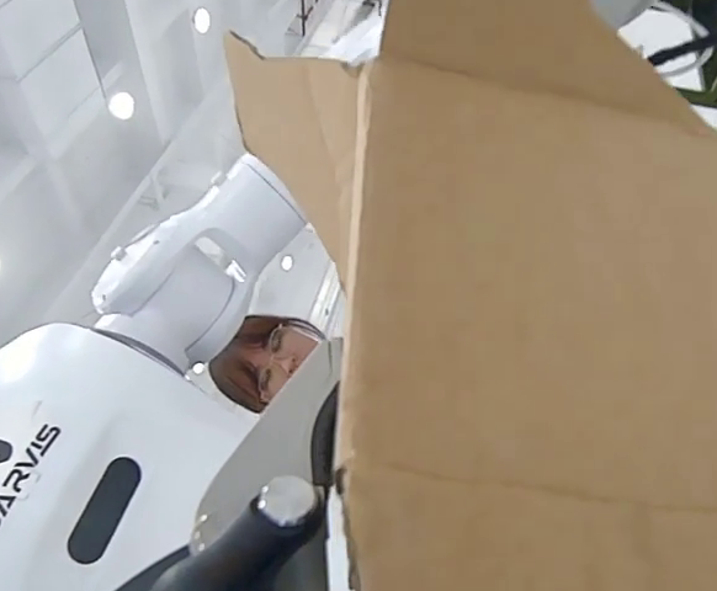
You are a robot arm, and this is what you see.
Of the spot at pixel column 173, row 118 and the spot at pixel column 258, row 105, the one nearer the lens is the spot at pixel column 258, row 105.
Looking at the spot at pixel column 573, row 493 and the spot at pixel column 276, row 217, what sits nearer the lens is the spot at pixel column 573, row 493.
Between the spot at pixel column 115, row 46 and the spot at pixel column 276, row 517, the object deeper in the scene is the spot at pixel column 115, row 46.
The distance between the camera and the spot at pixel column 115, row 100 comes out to 529.0 centimetres.
